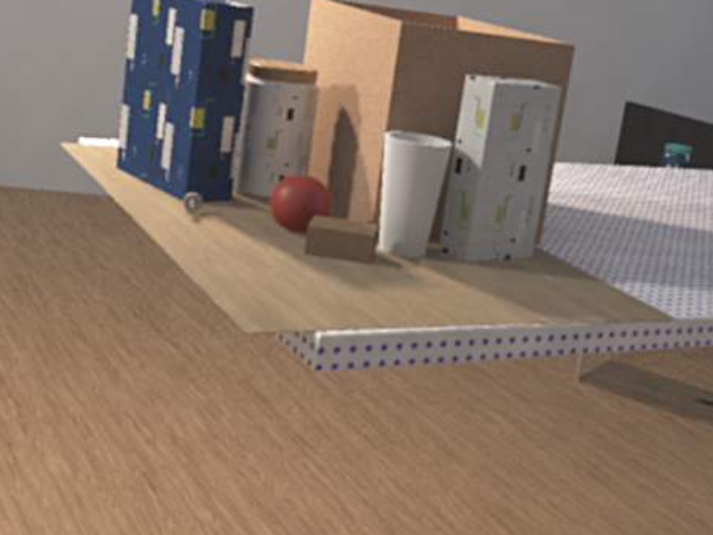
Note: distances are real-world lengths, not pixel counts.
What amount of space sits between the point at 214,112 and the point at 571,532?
56.31 inches

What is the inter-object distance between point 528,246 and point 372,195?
17.0cm

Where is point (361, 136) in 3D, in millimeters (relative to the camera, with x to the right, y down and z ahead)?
(5, -139, 1185)

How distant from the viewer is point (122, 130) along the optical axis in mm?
1286

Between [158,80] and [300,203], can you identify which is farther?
[158,80]

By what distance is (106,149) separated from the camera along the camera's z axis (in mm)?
1398

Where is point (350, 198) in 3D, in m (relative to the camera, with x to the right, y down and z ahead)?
(-0.007, -0.074, 1.211)

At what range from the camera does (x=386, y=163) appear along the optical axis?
108.1 cm

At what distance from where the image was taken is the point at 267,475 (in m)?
2.36

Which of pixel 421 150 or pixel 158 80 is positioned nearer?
pixel 421 150

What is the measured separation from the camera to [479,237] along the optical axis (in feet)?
3.63

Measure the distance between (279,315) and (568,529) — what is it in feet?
5.18

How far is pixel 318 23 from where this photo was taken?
1336 mm

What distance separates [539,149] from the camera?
111.9cm

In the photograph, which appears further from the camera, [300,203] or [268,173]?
[268,173]

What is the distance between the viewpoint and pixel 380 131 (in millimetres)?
1134

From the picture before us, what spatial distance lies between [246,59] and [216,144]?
9.4 cm

